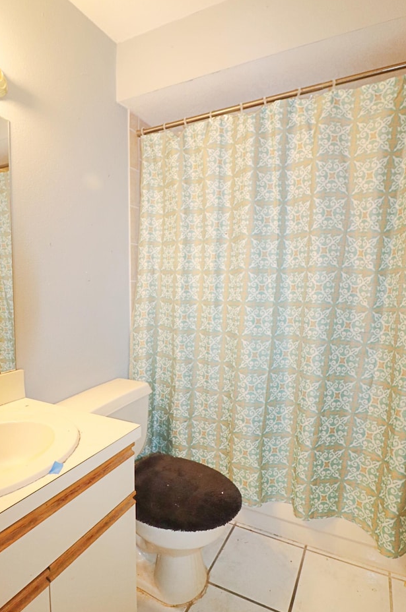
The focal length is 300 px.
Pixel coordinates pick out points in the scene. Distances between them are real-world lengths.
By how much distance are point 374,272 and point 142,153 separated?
1.26 meters

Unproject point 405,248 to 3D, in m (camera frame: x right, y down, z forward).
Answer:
(0.73, -0.21, 1.08)

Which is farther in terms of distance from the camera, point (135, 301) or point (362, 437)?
point (135, 301)

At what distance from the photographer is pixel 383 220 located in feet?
3.79

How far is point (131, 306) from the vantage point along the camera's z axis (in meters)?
1.60

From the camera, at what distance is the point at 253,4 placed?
1.13 m

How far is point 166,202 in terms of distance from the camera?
1555 millimetres

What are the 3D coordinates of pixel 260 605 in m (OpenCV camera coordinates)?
(0.22, 1.17, 1.16)

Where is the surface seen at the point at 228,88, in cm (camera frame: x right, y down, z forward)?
(11, -95, 131)

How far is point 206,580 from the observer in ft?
4.09

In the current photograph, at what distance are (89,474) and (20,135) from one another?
3.62ft

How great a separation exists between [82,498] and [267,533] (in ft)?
4.03

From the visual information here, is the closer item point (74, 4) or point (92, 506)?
point (92, 506)

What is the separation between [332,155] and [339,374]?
2.94 feet

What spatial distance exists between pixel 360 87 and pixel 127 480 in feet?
5.30

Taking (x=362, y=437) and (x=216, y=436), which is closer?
(x=362, y=437)

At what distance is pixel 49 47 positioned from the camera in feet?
3.67

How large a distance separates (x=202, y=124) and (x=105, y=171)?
51 cm

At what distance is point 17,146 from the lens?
103 cm

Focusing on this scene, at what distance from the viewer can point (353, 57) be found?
3.70ft

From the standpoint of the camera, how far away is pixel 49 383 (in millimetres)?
1180

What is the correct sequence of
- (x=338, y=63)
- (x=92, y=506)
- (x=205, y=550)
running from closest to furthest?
(x=92, y=506) → (x=338, y=63) → (x=205, y=550)

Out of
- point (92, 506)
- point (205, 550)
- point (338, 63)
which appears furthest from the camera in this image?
point (205, 550)
